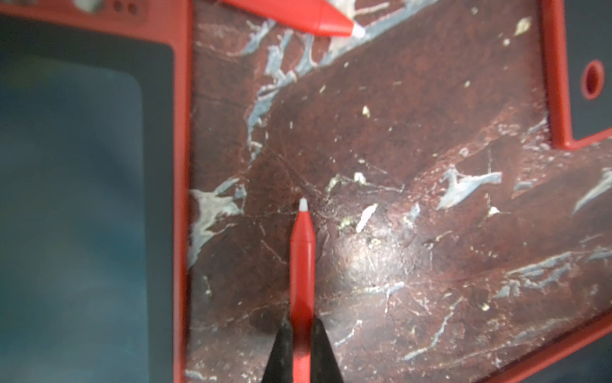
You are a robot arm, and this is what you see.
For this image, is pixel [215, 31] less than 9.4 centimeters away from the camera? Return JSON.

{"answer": true}

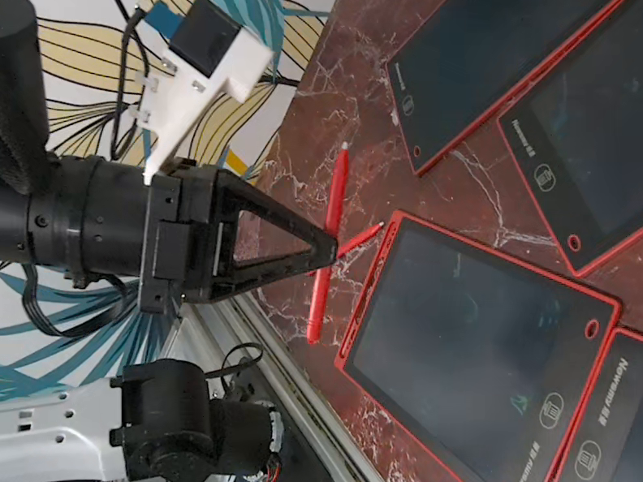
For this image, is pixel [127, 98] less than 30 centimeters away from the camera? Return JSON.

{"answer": false}

